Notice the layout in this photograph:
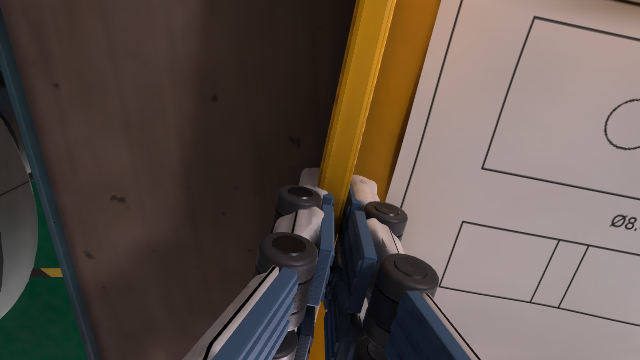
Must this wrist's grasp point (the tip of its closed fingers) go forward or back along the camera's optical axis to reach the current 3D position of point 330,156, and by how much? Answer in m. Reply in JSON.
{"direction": "back", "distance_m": 0.019}

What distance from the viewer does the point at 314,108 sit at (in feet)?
0.62

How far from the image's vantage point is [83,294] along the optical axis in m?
0.23

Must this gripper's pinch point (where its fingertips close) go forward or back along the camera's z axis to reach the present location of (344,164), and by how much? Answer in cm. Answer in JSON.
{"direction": "back", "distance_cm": 1.8}

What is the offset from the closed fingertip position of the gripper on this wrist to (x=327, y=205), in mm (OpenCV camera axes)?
(-1, -17, -24)

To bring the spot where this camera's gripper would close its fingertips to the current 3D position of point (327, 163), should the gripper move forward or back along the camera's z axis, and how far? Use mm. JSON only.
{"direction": "back", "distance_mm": 18}

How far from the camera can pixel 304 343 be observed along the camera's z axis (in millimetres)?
109

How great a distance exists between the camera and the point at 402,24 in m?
0.17

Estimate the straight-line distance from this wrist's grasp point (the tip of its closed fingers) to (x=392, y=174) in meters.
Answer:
0.07

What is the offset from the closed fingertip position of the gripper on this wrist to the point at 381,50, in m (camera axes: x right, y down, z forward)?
(0.016, -0.065, -0.031)

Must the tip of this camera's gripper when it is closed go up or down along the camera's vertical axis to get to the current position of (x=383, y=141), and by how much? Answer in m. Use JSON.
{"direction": "up", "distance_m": 0.044}

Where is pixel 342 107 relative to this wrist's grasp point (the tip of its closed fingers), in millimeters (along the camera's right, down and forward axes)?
(4, -48, -25)

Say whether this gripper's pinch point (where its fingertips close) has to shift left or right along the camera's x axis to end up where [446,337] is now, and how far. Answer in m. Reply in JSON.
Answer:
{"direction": "right", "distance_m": 0.022}

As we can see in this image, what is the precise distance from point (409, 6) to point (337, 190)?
9.3 centimetres

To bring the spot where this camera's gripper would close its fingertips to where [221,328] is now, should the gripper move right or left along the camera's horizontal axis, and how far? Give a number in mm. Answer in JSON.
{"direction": "left", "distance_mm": 20}

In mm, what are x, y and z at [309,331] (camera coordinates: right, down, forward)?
(-3, 43, 109)

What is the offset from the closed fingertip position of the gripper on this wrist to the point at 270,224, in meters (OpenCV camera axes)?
(-0.031, 0.000, 0.064)

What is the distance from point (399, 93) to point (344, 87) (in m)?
0.07

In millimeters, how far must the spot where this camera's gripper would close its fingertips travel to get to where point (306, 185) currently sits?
27
